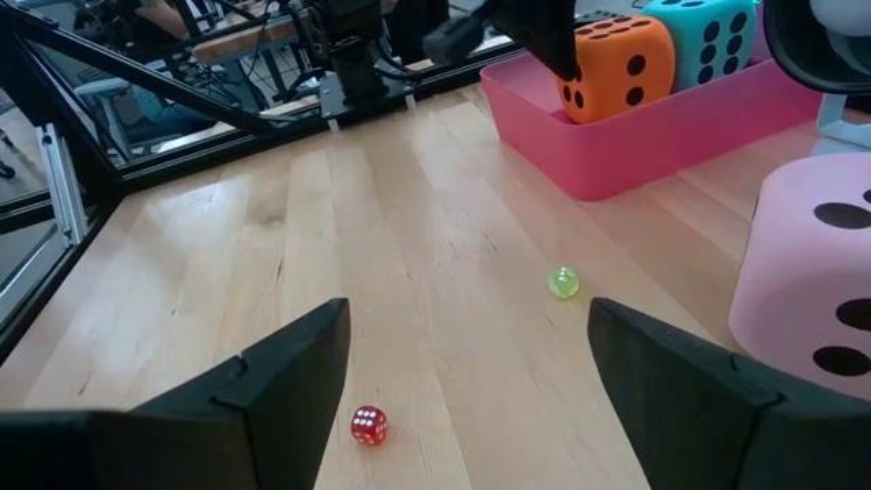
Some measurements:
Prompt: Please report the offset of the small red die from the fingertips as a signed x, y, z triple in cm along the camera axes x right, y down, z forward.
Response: -4.2, 7.0, 10.9

